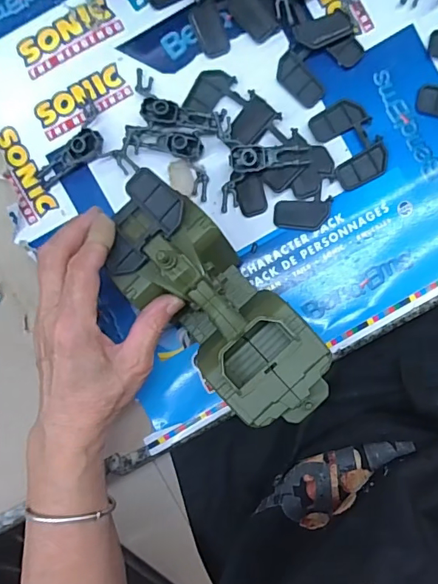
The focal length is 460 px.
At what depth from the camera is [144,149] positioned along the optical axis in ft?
1.342

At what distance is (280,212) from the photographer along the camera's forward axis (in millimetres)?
392

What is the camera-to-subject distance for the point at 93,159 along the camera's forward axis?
0.421m

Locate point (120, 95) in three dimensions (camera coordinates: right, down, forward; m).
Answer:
(-0.073, -0.155, 0.429)

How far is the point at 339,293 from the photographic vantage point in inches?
14.82

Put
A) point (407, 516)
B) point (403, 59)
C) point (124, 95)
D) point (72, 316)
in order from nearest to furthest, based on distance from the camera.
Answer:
point (407, 516)
point (72, 316)
point (403, 59)
point (124, 95)

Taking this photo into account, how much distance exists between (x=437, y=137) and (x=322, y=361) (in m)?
0.217

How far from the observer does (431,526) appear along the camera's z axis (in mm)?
206

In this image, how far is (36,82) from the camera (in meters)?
0.438

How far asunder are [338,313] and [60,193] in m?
0.250

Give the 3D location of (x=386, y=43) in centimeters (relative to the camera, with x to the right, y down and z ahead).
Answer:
(14.2, -20.0, 39.4)

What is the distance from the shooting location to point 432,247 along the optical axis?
0.367 meters

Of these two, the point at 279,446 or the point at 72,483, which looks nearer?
the point at 72,483

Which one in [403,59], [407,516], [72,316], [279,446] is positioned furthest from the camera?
[279,446]

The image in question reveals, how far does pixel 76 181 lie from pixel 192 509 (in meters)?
0.358

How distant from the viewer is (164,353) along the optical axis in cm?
39.5

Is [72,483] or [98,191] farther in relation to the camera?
[98,191]

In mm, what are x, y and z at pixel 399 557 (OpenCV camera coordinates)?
(80, 119, 181)

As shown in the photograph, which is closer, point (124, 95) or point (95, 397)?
point (95, 397)

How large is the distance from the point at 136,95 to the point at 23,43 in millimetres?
100

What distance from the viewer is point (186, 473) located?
53.9 centimetres

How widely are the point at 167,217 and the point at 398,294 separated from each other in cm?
19.0

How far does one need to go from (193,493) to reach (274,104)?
41.0 centimetres
